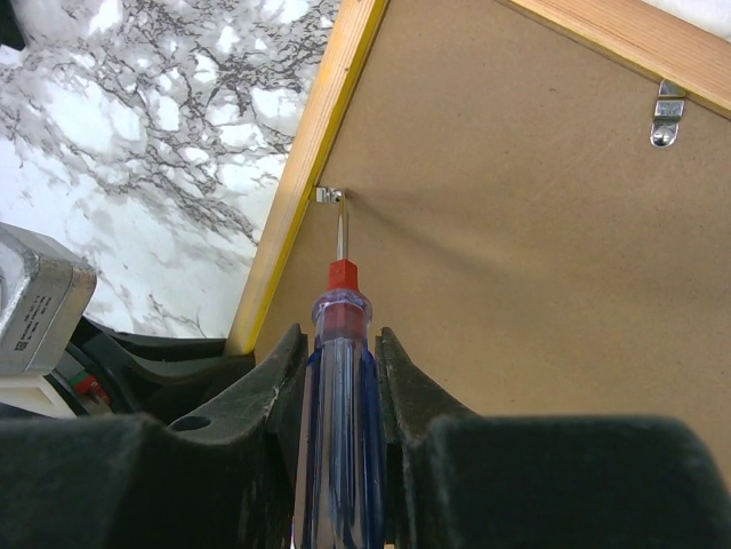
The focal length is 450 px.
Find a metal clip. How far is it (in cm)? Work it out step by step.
Location: (671, 105)
Opposite edges: (661, 146), (674, 84)
Span in the image = √((674 - 661)² + (146 - 84)²) = 63 px
Real span ≈ 2.0 cm
Depth = focal length × real span / span in the image = 450 × 2.0 / 63 = 14.3 cm
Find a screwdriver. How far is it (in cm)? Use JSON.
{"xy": [340, 462], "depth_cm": 9.7}
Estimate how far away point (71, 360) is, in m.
0.179
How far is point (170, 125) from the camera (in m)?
0.280
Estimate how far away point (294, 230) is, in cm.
23.9
